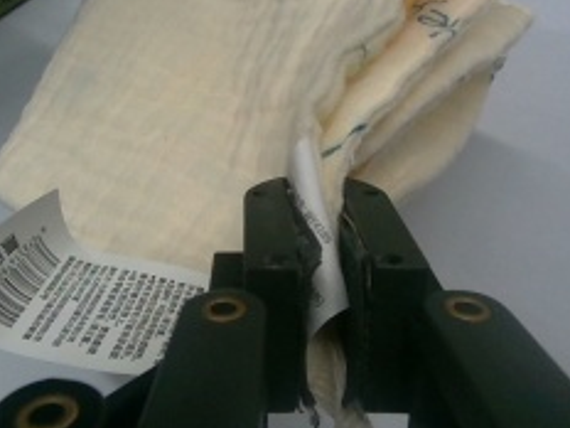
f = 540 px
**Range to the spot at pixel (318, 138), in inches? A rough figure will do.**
The camera is 4 in from the spot at pixel (318, 138).

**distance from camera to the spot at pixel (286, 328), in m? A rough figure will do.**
Somewhere near 0.08 m.

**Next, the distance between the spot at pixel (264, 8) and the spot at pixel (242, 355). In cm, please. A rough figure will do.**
About 12 cm.

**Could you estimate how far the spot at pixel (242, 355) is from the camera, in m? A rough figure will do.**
About 0.06 m from the camera.

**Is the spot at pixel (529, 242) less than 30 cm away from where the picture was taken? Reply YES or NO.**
YES

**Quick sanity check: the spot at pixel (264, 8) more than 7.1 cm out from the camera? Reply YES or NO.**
YES

